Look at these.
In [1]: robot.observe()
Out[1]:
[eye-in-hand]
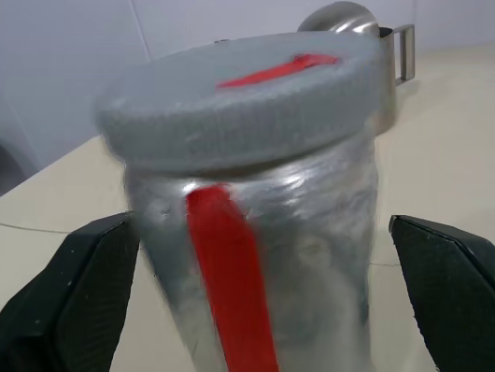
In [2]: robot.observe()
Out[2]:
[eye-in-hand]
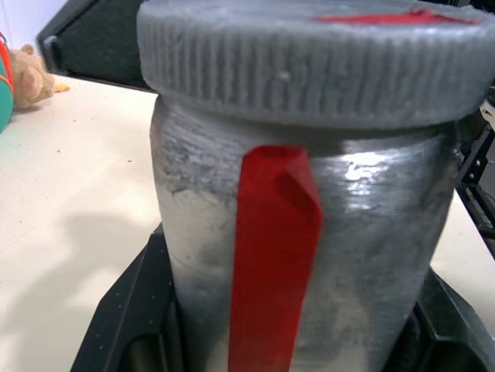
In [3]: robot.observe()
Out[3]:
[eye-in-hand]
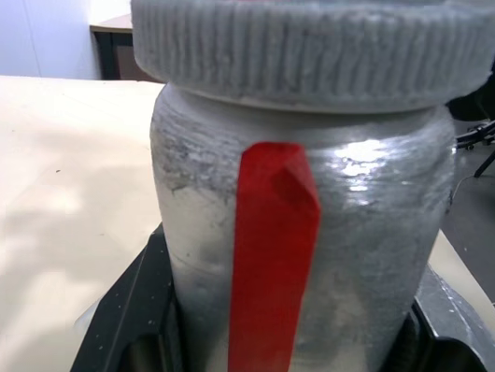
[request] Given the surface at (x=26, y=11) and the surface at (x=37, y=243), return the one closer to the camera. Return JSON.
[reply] {"answer": "surface at (x=37, y=243)"}
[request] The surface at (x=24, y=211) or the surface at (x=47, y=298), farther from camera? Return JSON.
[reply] {"answer": "surface at (x=24, y=211)"}
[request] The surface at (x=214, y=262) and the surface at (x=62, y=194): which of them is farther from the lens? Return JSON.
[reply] {"answer": "surface at (x=62, y=194)"}
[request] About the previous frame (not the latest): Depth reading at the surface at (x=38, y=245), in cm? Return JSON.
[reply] {"answer_cm": 27.8}
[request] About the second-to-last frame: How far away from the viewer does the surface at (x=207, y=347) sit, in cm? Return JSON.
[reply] {"answer_cm": 6.1}
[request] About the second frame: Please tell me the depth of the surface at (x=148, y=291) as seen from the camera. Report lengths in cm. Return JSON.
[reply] {"answer_cm": 6.3}
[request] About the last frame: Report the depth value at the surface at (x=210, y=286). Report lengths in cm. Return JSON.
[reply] {"answer_cm": 5.6}
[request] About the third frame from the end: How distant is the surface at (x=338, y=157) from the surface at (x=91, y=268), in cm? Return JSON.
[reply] {"answer_cm": 4.8}
